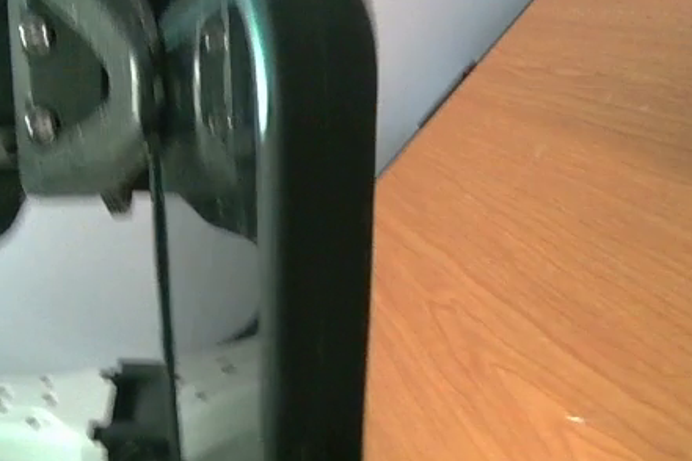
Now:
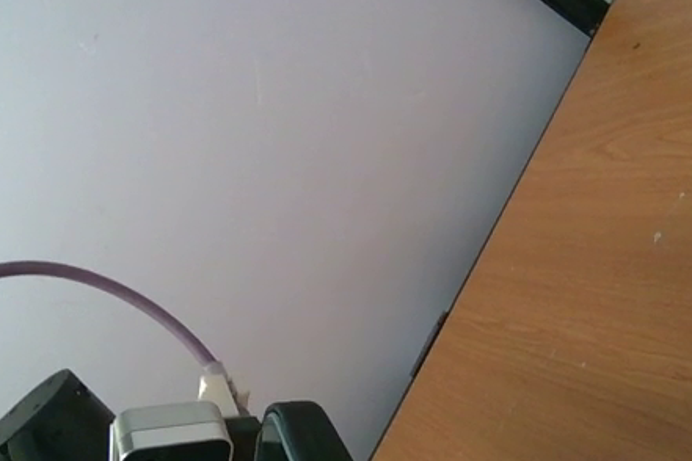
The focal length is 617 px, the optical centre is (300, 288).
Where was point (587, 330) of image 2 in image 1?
[659, 72]
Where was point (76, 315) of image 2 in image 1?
out of view
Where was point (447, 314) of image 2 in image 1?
[478, 62]
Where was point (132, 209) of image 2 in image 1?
out of view
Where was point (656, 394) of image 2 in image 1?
out of view
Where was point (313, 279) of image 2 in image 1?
out of view
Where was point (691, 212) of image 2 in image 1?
out of view
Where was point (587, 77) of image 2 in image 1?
out of view
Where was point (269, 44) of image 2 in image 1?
out of view
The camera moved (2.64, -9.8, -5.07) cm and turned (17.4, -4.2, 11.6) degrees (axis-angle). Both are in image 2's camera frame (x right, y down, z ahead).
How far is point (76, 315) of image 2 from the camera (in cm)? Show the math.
Match in image 1: out of view, so can't triangulate
Depth by eye ≈ 64.0 cm
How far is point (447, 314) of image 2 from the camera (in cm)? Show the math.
Match in image 1: (478, 62)
Lens distortion: small
Corrected for the turn = (478, 62) rotated by (-17.4, 4.2, -11.6) degrees = (485, 222)
Disparity in y = 222 - 314 = -92 px
Pixels from centre = 222 - 288 = -66 px
Depth = (focal length × move down - pixels from centre × move ahead) / disparity = (617 × (-9.8) - (-66) × (-5.07)) / (-92) = (-6046.6 - 334.62) / (-92) = -6381.22 / (-92) = 69.4 cm
